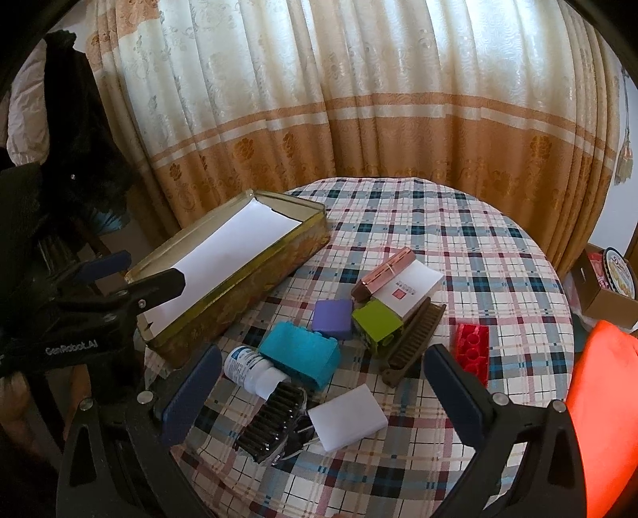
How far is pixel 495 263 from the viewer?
0.850 feet

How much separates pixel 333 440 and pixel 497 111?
0.772 metres

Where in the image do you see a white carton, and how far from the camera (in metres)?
(410,293), 0.231 metres

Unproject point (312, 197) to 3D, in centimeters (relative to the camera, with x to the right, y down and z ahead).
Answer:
(-1.9, -15.1, 46.3)

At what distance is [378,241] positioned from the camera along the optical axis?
33.9 cm

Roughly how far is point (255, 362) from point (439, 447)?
0.552 feet

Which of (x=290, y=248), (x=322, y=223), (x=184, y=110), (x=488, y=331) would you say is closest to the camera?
(x=488, y=331)

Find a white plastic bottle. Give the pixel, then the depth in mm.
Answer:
(249, 369), 190 mm

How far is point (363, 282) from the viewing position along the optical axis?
234mm

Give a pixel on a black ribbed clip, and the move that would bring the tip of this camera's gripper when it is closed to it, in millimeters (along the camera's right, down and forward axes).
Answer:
(271, 424), offset (-36, 67, 15)

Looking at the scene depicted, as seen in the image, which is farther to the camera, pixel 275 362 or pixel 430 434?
pixel 275 362

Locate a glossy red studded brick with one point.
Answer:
(472, 351)

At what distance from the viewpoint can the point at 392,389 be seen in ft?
0.621

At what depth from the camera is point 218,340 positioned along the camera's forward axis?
257 mm

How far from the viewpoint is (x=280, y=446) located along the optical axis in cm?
13.7

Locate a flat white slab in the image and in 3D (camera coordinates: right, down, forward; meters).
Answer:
(347, 416), at (0.019, 0.105, 0.160)

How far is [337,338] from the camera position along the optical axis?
23.2 centimetres

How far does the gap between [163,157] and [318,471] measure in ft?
3.791

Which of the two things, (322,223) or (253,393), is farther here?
(322,223)

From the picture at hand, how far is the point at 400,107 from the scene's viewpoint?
1.575ft

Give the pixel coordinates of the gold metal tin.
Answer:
(223, 274)

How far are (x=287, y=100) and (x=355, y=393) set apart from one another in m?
0.745

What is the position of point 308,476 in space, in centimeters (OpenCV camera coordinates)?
(-1.0, 15.3, 13.9)
